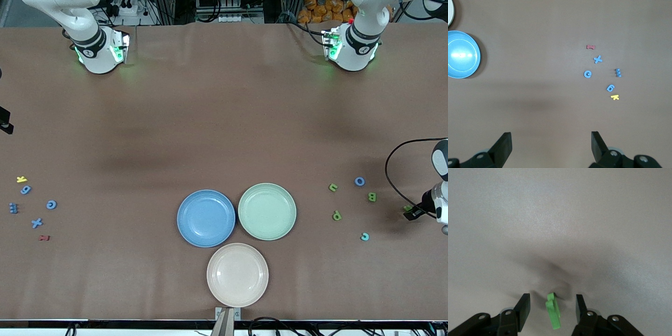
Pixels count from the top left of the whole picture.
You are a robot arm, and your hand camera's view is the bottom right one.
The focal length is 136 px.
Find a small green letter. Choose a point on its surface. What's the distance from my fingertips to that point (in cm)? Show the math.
Where the fingertips would meet: pixel (552, 305), depth ≈ 16.4 cm
Small green letter: pixel (553, 310), depth ≈ 14.5 cm
Ahead = object depth − fingertip depth = 14.5 − 16.4 = -1.9 cm
Right of the fingertips ≈ 0.2 cm
Down from the fingertips ≈ -0.1 cm
Total distance = √(ahead² + right² + down²) = √((-1.9)² + 0.2² + (-0.1)²) = 1.9 cm
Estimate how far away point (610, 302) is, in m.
0.17
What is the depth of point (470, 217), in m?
0.16
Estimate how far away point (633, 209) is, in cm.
15.7
